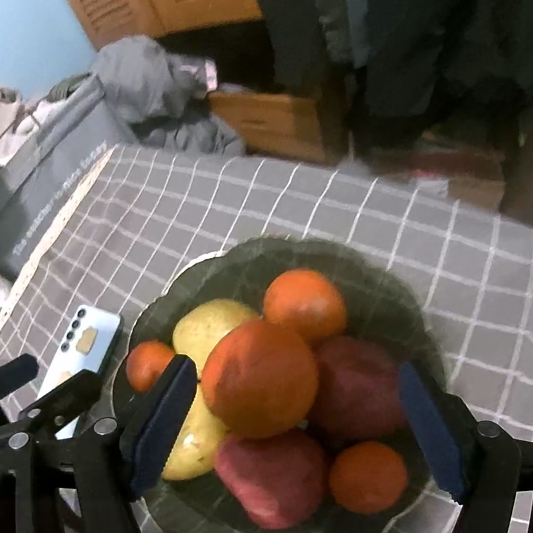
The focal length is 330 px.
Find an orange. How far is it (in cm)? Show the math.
Pixel: (302, 300)
Edge pixels: (270, 284), (345, 325)
Span in pixels = √((345 - 270)² + (325 - 284)²) = 85 px
Physical span ≈ 5.9 cm
Distance = focal length · physical span / span in pixels = 330 · 5.9 / 85 = 22.9 cm
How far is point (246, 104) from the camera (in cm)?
74.2
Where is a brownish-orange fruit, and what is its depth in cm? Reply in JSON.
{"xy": [261, 376], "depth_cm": 15.4}
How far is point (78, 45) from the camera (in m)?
0.681
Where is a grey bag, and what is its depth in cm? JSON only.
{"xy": [31, 189], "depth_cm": 35.7}
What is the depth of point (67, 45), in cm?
65.2
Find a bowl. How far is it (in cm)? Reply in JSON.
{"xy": [196, 510], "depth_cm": 20.1}
